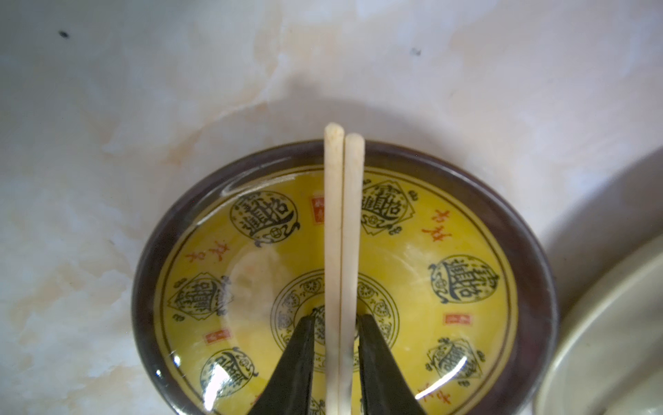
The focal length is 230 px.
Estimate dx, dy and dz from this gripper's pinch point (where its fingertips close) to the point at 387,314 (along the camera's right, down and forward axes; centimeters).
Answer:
(2.2, -0.5, 0.2)

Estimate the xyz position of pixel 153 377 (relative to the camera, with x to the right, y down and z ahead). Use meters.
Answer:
(-0.071, 0.066, 0.091)

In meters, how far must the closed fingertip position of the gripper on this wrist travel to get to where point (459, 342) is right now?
0.06

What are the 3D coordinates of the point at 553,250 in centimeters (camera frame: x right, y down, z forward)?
(8.5, 1.9, 9.0)

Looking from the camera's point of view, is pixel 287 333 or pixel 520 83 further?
pixel 287 333

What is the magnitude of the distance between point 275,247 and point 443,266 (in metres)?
0.06

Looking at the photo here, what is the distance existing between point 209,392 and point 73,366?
7.8cm

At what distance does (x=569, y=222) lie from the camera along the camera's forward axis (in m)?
0.09

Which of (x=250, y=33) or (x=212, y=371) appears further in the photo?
(x=212, y=371)

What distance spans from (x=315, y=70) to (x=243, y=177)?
3.8 centimetres

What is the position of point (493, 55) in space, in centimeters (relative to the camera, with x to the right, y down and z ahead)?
(4.8, -4.0, 6.9)

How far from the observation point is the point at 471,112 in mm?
75

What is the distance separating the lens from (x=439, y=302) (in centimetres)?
9.4

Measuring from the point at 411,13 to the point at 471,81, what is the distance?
2.6cm

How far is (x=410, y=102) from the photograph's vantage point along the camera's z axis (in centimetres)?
7.4

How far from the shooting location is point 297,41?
69 millimetres

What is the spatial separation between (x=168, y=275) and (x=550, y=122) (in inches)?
5.39

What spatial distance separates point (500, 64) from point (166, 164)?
0.11m

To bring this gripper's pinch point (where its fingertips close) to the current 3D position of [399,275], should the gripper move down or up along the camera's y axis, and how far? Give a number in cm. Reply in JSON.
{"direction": "up", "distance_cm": 2.3}

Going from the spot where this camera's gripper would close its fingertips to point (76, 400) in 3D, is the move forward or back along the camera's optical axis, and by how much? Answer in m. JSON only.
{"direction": "forward", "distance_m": 0.031}

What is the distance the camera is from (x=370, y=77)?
7.2 cm

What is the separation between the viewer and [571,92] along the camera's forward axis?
0.07m

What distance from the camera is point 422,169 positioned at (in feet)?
0.21

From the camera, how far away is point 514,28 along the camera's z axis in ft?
0.22

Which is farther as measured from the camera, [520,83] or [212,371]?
[212,371]
